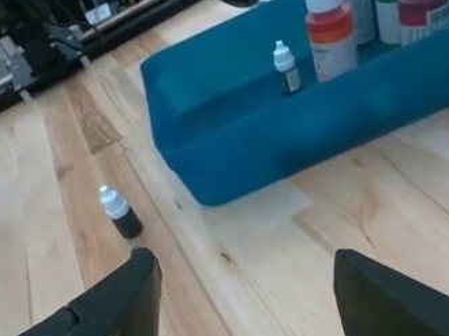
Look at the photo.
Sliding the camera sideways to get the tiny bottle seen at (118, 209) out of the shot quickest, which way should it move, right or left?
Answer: right
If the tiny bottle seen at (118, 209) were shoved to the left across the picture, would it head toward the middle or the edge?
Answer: the edge
